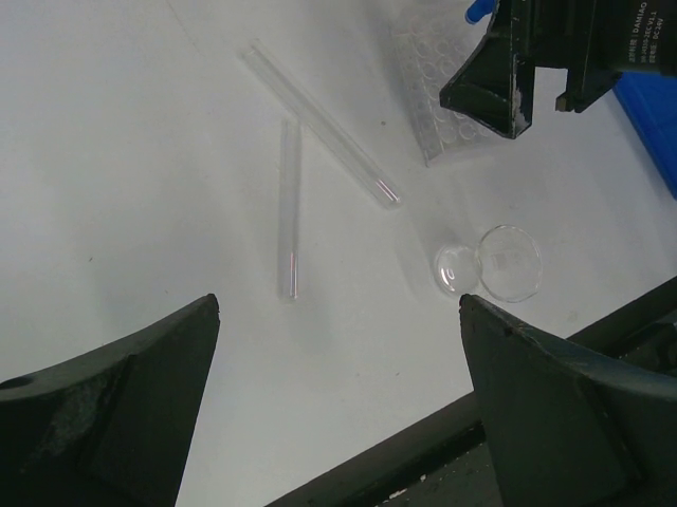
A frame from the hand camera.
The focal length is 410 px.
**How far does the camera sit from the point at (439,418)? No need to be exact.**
0.35 m

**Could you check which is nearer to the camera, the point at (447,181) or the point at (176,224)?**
The point at (176,224)

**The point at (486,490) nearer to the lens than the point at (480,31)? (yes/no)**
Yes

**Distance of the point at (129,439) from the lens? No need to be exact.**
0.09 m

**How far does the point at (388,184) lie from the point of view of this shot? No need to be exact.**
0.36 m

